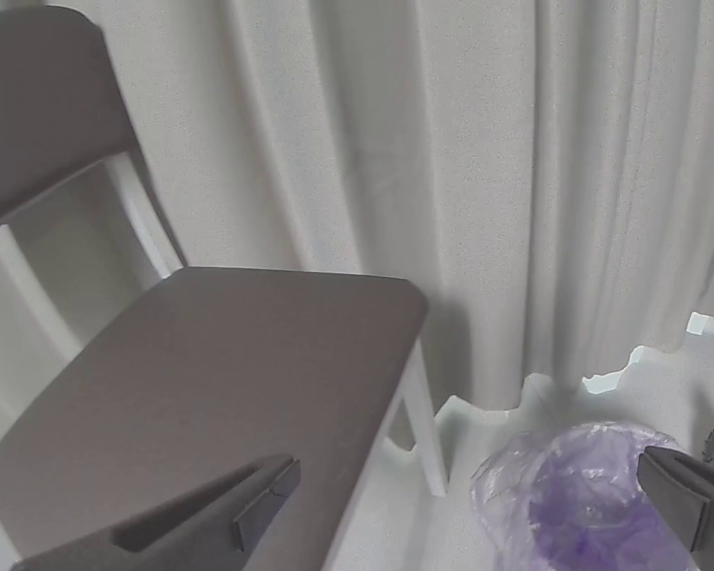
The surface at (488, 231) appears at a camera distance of 0.477 metres.
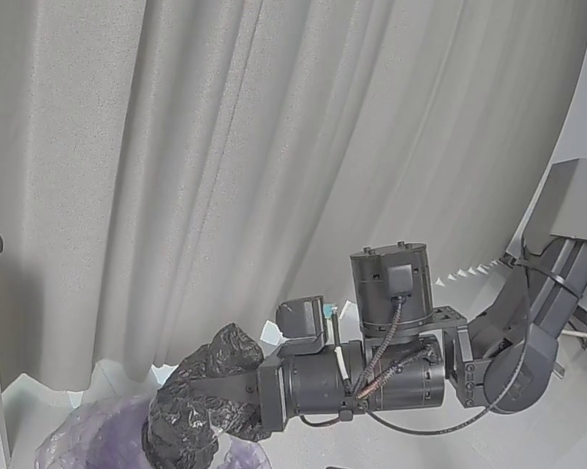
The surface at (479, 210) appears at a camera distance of 1.580 metres.
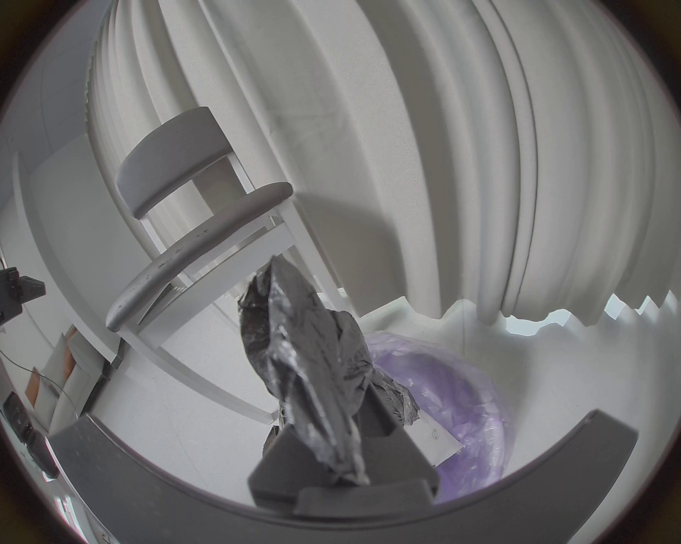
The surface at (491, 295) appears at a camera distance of 0.332 metres.
